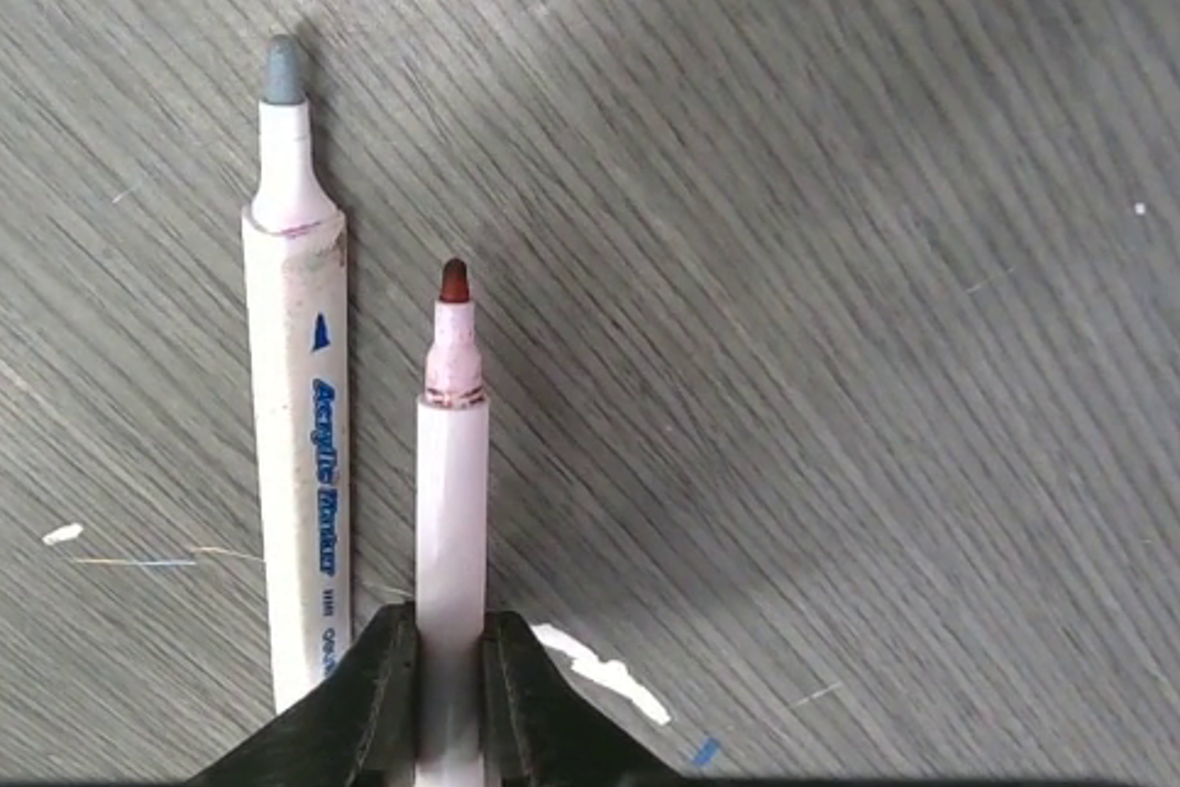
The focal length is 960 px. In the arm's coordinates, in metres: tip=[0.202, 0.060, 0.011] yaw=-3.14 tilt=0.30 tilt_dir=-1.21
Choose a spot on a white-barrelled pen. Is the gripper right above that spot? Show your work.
White-barrelled pen: pixel (453, 406)
Going straight down, the gripper lands at: (449, 629)
Gap right in the picture ≈ 0.002 m
Gap up in the picture ≈ 0.044 m
Picture right, in the arm's axes = (cos(yaw), sin(yaw)) = (cos(-3.14), sin(-3.14)) = (-1.000, -0.002)
Picture up, in the arm's axes = (-sin(yaw), cos(yaw)) = (0.002, -1.000)
Move = gap right × picture right + gap up × picture up = 0.002 × (-1.000, -0.002) + 0.044 × (0.002, -1.000) = (-0.002, -0.044) m
New position = tip + move = (0.202, 0.060) + (-0.002, -0.044) = (0.200, 0.016) m
Distance to move = √((-0.002)² + (-0.044)²) = 0.044 m
Lined up (within 0.02 m)? 0.044 ≥ 0.02, so no
